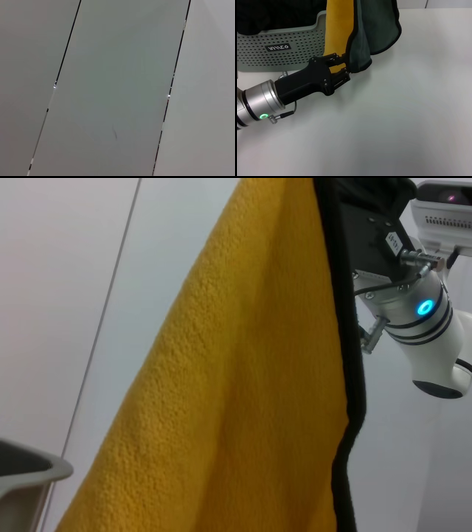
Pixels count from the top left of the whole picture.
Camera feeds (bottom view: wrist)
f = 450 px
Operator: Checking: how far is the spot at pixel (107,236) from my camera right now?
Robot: 20.4 inches.
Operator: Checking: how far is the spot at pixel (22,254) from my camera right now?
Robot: 16.6 inches.
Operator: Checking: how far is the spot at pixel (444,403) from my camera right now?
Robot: 29.9 inches.
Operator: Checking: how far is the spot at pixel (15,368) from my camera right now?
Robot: 16.9 inches.
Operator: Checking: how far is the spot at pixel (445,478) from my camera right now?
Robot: 29.4 inches.
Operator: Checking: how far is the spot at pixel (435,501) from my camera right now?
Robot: 29.2 inches.
